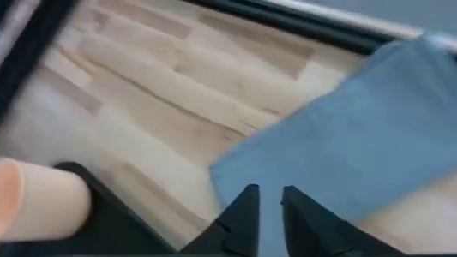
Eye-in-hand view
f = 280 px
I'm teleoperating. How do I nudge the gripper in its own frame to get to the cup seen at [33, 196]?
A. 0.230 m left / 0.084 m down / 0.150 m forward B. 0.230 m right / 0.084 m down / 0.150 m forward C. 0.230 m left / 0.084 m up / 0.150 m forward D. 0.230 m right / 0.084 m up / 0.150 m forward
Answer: A. 0.230 m left / 0.084 m down / 0.150 m forward
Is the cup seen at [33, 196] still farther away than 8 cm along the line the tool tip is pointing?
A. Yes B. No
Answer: A. Yes
